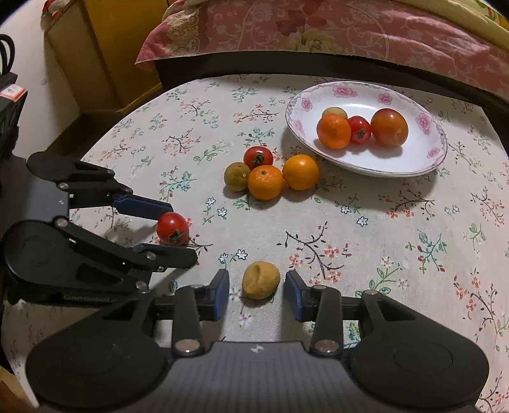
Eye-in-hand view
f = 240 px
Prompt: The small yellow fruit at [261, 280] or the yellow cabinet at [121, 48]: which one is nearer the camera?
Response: The small yellow fruit

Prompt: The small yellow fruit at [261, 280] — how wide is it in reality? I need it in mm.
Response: ~23 mm

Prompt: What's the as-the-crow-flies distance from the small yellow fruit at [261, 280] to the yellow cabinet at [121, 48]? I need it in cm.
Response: ~89.6 cm

